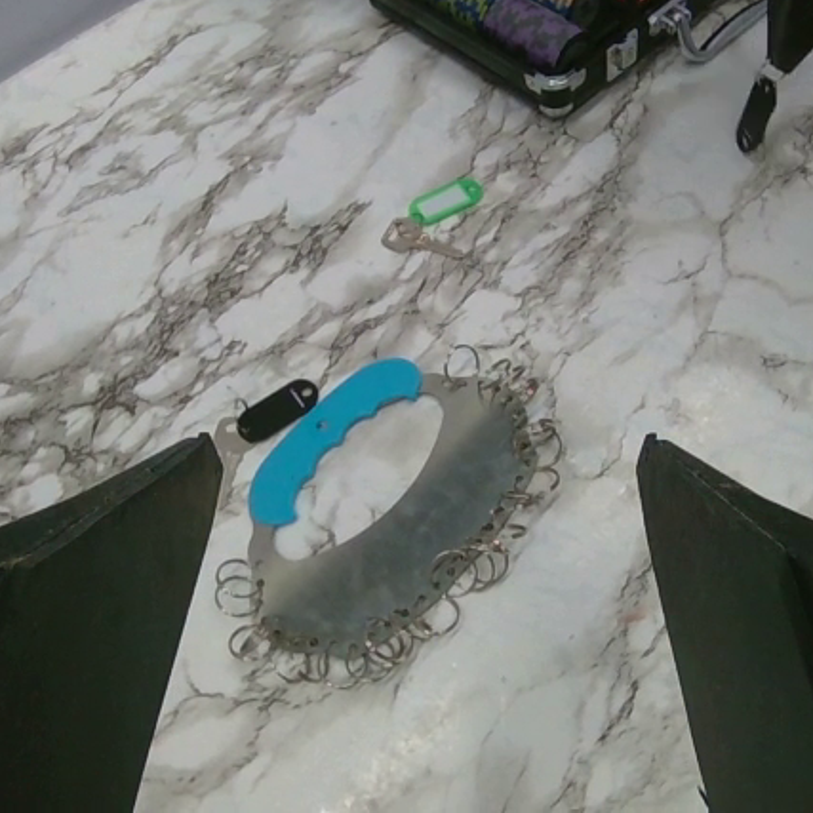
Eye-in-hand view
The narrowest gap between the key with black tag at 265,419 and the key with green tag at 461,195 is 12.3 centimeters.
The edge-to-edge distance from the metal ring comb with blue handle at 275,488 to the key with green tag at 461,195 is 9.8 centimeters.
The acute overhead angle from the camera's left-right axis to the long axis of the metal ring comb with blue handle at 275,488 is 45°.
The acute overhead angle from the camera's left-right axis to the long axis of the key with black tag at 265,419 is 34°.
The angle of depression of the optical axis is 62°.
